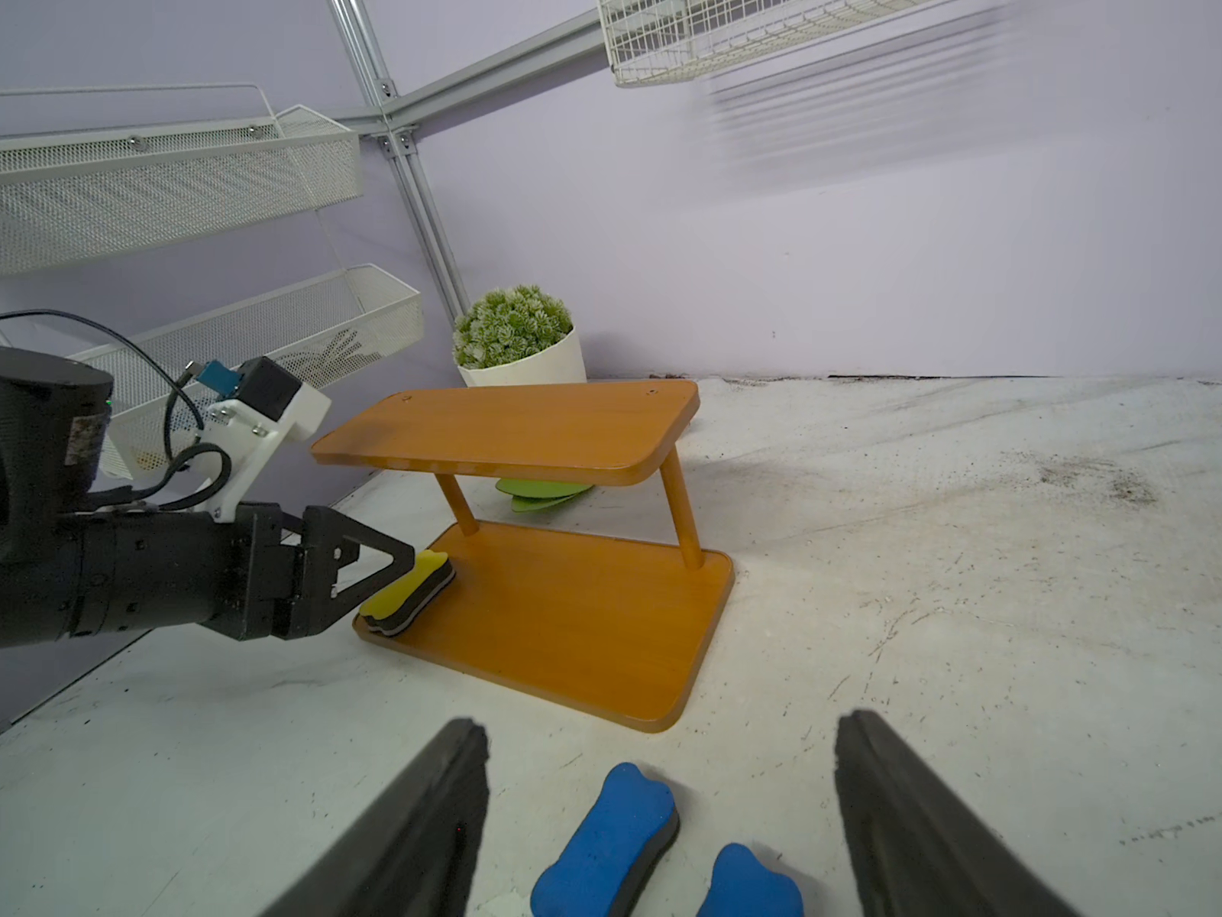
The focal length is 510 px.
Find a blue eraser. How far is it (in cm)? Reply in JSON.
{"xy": [596, 876], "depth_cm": 22.3}
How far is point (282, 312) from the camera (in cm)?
63.8
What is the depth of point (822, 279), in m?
0.564
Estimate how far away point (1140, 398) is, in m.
0.446
